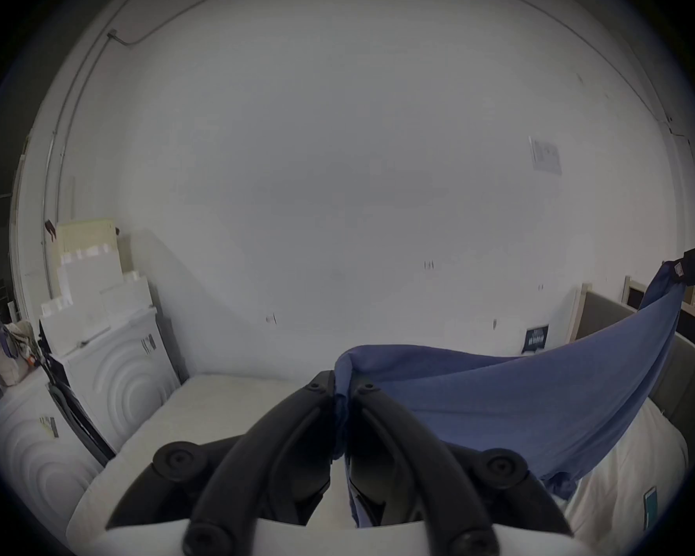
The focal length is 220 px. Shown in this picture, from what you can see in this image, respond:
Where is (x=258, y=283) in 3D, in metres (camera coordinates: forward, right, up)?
(0.853, -0.358, -0.020)

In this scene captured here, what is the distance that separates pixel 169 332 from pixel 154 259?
1.347ft

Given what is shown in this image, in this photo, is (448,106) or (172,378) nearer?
(448,106)

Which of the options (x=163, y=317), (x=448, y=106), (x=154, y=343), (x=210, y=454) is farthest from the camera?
(x=163, y=317)

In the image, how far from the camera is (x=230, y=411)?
63.6 centimetres

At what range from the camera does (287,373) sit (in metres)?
0.929

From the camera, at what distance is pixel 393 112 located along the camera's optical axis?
682 millimetres

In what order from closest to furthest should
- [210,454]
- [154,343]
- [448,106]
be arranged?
[210,454]
[448,106]
[154,343]

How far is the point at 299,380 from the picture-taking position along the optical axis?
86.1cm

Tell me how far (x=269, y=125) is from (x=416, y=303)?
91.6 cm

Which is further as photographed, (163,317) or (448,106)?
(163,317)

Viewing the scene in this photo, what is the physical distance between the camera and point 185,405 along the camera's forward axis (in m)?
0.620

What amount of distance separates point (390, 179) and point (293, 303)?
0.597m

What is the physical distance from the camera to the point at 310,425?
6.6 cm

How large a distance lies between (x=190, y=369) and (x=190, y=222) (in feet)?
2.681

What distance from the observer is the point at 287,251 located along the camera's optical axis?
0.820m

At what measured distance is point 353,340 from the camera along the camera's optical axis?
2.874 ft

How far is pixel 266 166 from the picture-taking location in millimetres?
753

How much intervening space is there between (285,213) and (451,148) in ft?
2.250

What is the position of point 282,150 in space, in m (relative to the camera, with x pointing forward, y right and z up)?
(0.736, -0.247, 0.488)

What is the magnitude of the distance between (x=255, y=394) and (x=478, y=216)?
3.639 ft

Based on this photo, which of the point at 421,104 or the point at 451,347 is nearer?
the point at 421,104

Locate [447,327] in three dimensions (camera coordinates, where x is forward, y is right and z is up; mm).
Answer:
(845, 414, -203)
